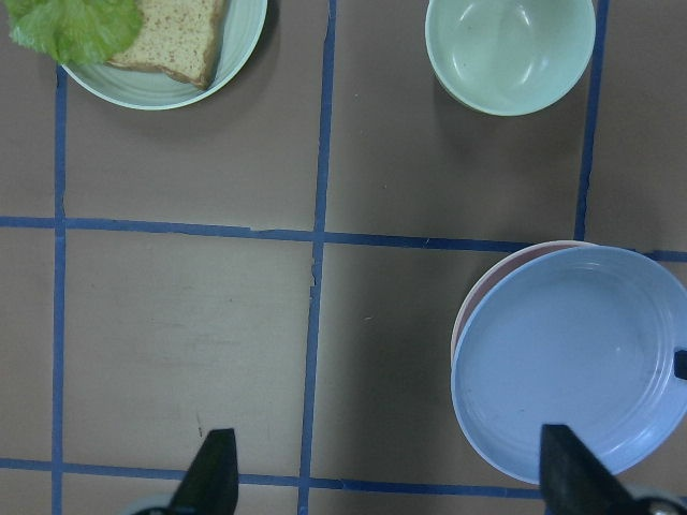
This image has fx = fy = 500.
- How far does the hand need to go straight ahead to be even with the blue plate at column 571, row 342? In centimetres, please. Round it.
= 30
- Where is the blue plate at column 571, row 342 left-right relative to the gripper fingers, and how far? In centimetres, please. Round it. Use signs: + is right.
= +20
